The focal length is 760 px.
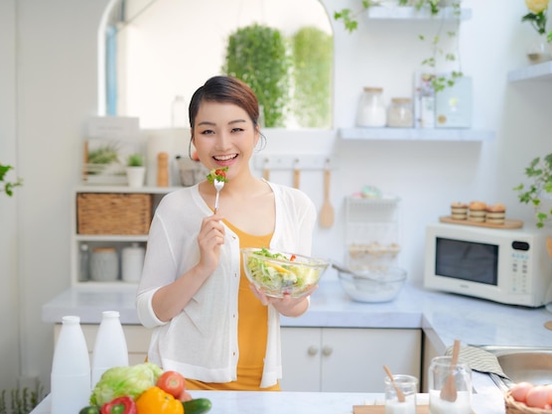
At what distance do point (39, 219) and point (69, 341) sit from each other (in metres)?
2.04

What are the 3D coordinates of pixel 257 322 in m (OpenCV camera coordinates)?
(-0.05, 0.30, 1.99)

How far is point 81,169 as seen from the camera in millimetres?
3489

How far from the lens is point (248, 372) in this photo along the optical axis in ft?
6.50

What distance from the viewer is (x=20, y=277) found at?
3.52m

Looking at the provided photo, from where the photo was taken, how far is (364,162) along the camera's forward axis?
11.5 ft

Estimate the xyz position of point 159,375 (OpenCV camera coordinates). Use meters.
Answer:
(-0.23, 0.33, 1.51)

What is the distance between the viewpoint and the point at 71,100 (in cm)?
347

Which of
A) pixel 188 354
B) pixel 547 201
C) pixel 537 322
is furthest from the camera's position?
pixel 547 201

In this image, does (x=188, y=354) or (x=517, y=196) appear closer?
(x=188, y=354)

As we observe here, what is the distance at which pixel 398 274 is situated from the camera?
3.11 metres

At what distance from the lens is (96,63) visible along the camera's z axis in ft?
11.4

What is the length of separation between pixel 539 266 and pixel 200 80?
5.91ft

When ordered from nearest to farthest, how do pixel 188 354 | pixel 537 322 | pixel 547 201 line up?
pixel 188 354 → pixel 537 322 → pixel 547 201

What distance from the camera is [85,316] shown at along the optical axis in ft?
9.59

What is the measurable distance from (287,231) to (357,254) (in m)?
1.47

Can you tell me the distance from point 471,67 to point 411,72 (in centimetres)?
27

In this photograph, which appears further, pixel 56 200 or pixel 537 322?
pixel 56 200

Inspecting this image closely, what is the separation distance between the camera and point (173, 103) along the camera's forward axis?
141 inches

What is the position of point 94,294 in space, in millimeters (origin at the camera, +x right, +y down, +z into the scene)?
(-754, 364, 3192)

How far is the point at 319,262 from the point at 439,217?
167 centimetres

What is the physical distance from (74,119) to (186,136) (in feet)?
1.66

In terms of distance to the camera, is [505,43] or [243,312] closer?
[243,312]
